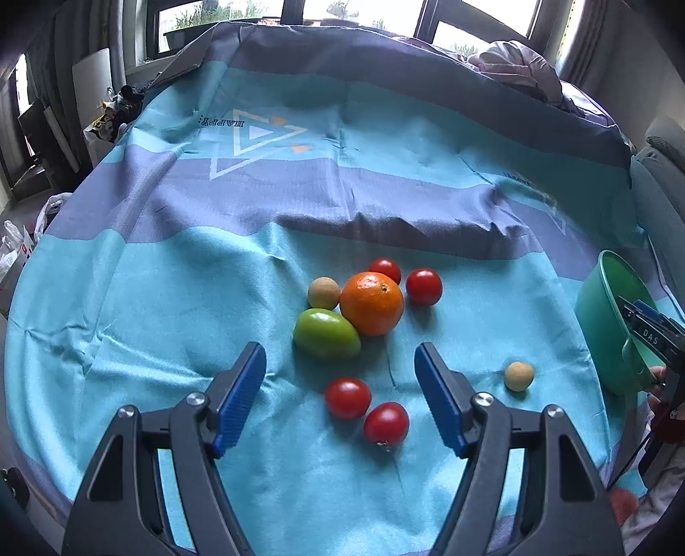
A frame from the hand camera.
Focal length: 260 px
1. Which is wider in real life, the orange at [372, 302] or the small tan fruit at [519, 375]?
a. the small tan fruit b. the orange
b
2. In the camera's frame, what displacement brings the green fruit at [322, 332] to where the small tan fruit at [519, 375] is? Give left/right, up/down and forward/back.
a. 6.0 inches to the right, 1.7 inches up, 0.3 inches forward b. 6.0 inches to the left, 1.7 inches up, 0.3 inches forward c. 6.0 inches to the left, 1.7 inches down, 0.3 inches forward d. 6.0 inches to the right, 1.7 inches down, 0.3 inches forward
d
3. If the small tan fruit at [519, 375] marks the destination, how far should the orange at [372, 302] travel left/right, up/down and forward/back as the camera sees it?
a. 4.8 inches to the left, 2.4 inches up, 0.1 inches back b. 4.8 inches to the right, 2.4 inches down, 0.1 inches back c. 4.8 inches to the right, 2.4 inches up, 0.1 inches back d. 4.8 inches to the left, 2.4 inches down, 0.1 inches back
b
4. Is the green fruit at [322, 332] narrow enough to grasp if the fingers open to 2 inches?
a. No b. Yes
b
